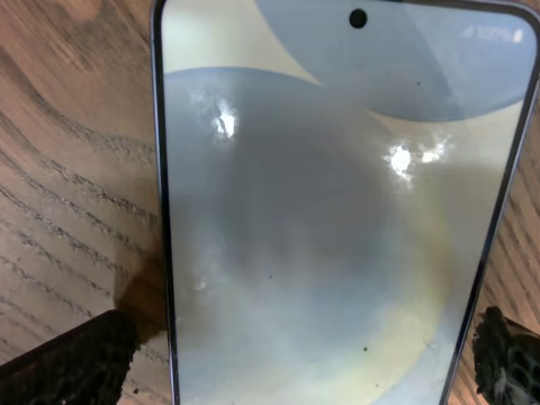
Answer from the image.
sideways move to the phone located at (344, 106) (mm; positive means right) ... +8
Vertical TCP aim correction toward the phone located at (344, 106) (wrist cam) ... up
